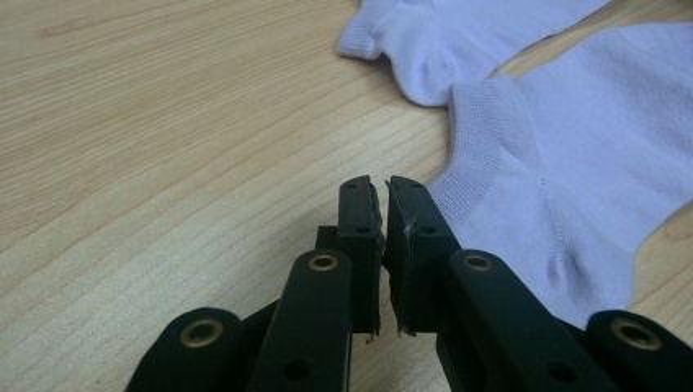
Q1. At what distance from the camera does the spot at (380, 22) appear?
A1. 6.4 in

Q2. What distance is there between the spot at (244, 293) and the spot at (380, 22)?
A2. 5.2 in

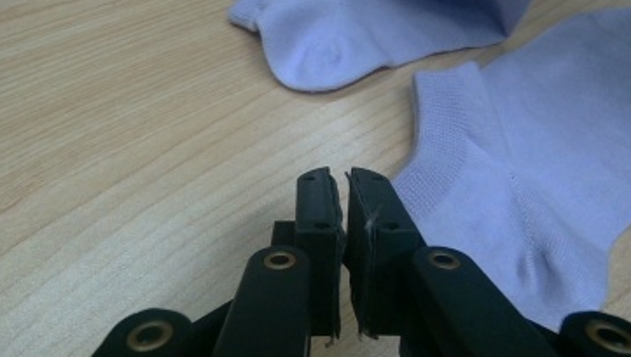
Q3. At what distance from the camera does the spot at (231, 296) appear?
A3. 4.5 in

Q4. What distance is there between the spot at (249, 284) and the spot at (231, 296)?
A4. 2.2 in

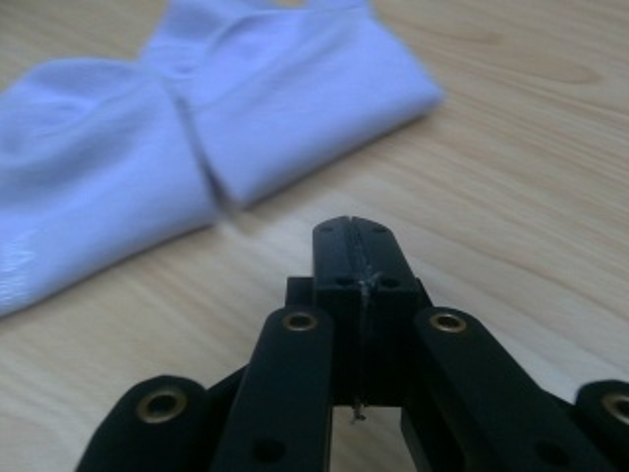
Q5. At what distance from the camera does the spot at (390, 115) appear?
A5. 5.9 in

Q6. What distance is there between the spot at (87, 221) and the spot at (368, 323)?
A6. 4.1 in

